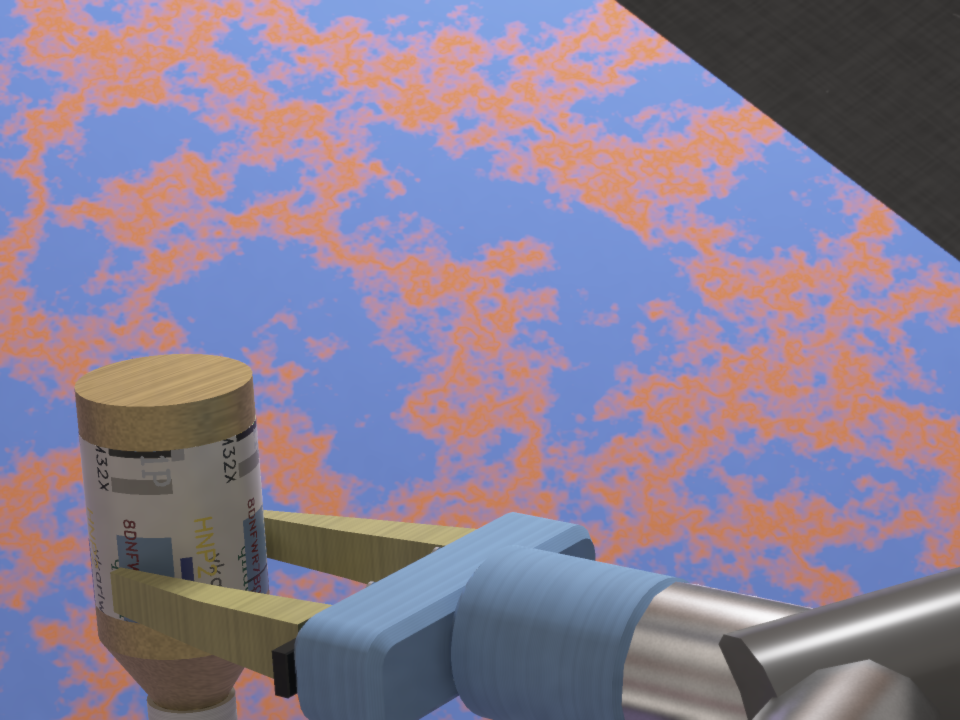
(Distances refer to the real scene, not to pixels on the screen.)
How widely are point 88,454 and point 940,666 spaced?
0.298 meters

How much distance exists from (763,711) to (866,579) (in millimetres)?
415

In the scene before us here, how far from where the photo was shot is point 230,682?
939mm

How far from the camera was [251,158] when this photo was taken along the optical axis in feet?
4.219

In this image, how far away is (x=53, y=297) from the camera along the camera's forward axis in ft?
4.040

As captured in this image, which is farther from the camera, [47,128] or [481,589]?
[47,128]

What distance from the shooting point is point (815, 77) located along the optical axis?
7.577ft

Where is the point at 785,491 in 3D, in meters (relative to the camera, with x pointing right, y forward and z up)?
(0.128, 1.176, -0.055)

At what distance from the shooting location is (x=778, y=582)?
114.7 cm

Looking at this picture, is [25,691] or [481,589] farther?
[25,691]

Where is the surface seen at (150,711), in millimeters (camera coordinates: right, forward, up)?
(-111, 945, -118)

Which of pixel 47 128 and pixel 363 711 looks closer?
pixel 363 711

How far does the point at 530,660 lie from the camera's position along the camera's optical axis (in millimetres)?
823

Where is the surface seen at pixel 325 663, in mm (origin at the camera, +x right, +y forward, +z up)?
(-45, 825, -89)

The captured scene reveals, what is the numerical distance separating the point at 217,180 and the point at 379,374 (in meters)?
0.135

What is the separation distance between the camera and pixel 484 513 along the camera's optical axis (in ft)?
3.823

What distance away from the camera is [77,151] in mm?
1286

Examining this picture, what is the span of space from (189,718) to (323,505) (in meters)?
0.238

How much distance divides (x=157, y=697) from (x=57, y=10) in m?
0.502

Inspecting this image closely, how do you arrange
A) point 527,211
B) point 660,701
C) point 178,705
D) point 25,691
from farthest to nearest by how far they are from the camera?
point 527,211 > point 25,691 > point 178,705 > point 660,701

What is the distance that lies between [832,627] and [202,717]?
25.8cm

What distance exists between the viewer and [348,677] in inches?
32.31

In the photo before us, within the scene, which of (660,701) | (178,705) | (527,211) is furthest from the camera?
(527,211)
